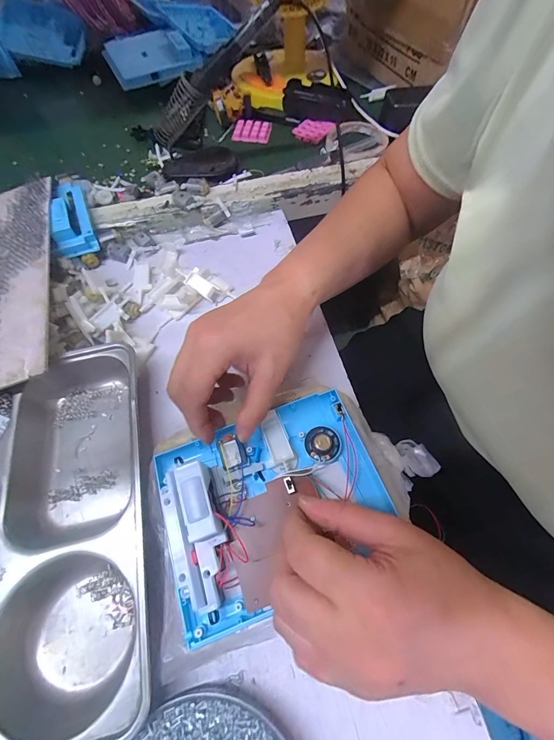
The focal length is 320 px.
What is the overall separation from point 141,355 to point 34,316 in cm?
10.0

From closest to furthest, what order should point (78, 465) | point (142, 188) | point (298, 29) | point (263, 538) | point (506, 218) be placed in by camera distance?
point (506, 218) < point (263, 538) < point (78, 465) < point (142, 188) < point (298, 29)

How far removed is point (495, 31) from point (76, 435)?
0.43m

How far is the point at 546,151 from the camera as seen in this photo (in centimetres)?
17.3

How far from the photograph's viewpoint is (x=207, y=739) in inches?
8.17

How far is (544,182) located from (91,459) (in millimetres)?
390

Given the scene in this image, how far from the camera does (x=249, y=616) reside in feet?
0.69

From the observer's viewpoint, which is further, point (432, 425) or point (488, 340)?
point (432, 425)

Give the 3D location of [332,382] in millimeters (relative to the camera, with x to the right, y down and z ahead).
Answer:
(57, 13, 330)

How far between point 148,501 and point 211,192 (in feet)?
1.29

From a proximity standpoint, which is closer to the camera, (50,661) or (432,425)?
(50,661)

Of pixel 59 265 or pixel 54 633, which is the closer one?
pixel 54 633

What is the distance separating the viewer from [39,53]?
2.057 feet

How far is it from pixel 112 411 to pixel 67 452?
52 millimetres

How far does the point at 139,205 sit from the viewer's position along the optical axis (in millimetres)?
435

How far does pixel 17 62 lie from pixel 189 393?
85.3 centimetres

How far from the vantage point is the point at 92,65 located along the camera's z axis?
61.5cm

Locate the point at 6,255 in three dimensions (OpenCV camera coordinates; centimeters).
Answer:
(-29.2, -12.4, 34.5)

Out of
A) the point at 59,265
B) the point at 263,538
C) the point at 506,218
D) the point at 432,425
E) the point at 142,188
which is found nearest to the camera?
the point at 506,218

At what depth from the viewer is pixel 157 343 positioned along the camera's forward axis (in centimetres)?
35.6

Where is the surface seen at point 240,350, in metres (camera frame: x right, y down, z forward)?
(-0.025, -0.013, 0.216)

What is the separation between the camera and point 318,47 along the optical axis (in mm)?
636

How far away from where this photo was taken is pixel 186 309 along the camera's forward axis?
370mm
